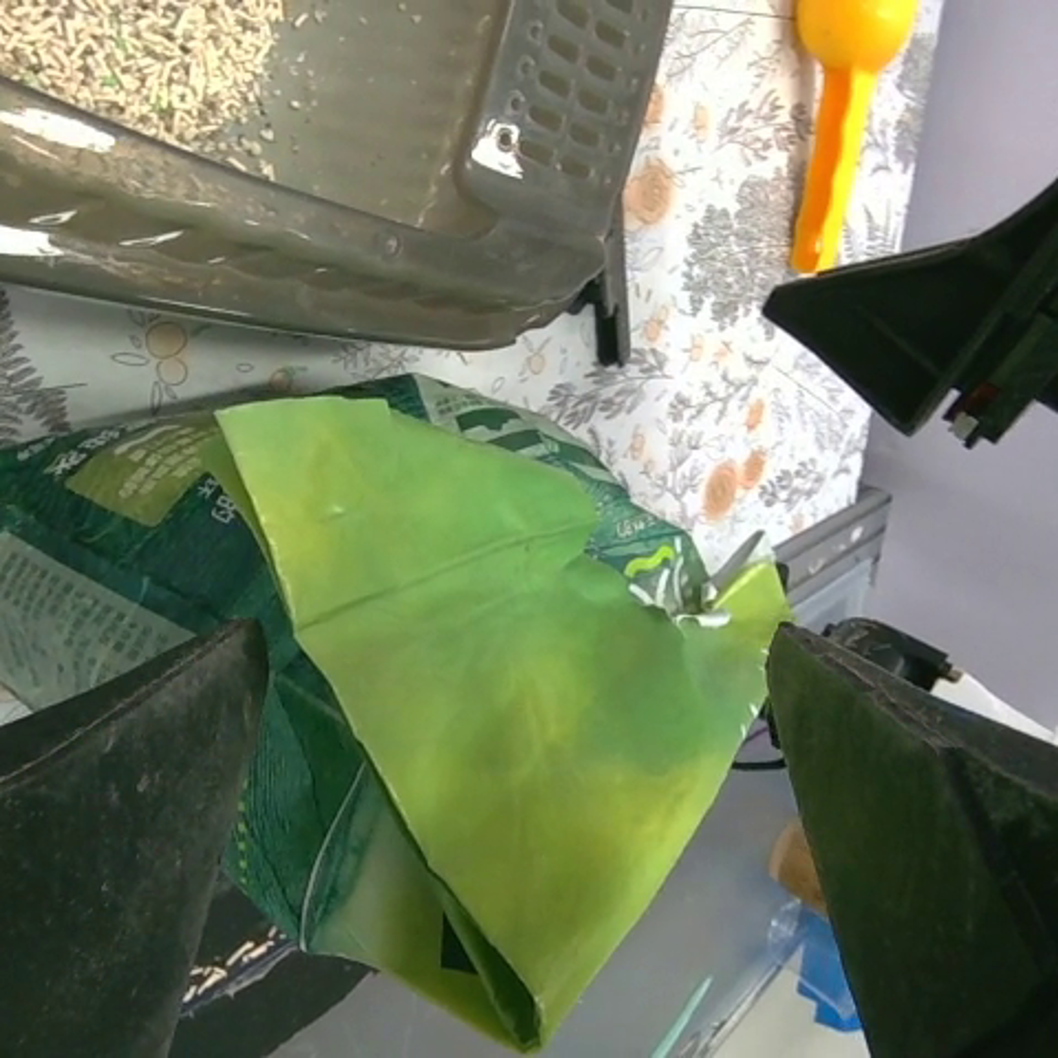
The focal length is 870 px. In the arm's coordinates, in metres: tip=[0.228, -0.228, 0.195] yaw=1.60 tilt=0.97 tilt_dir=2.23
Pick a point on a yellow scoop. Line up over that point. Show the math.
Yellow scoop: at (854, 38)
Going straight down, the gripper lands at: (438, 609)
Gap right in the picture ≈ 0.397 m
Gap up in the picture ≈ 0.151 m
Picture right, in the arm's axes = (cos(yaw), sin(yaw)) = (cos(1.60), sin(1.60)) = (-0.029, 1.000)
Picture up, in the arm's axes = (-sin(yaw), cos(yaw)) = (-1.000, -0.029)
Move = gap right × picture right + gap up × picture up = 0.397 × (-0.029, 1.000) + 0.151 × (-1.000, -0.029) = (-0.163, 0.393) m
Target = tip + move = (0.228, -0.228) + (-0.163, 0.393) = (0.065, 0.165) m
Distance to move = √((-0.163)² + 0.393²) = 0.425 m
Lined up before moving (within 0.02 m)? 0.425 ≥ 0.02, so no
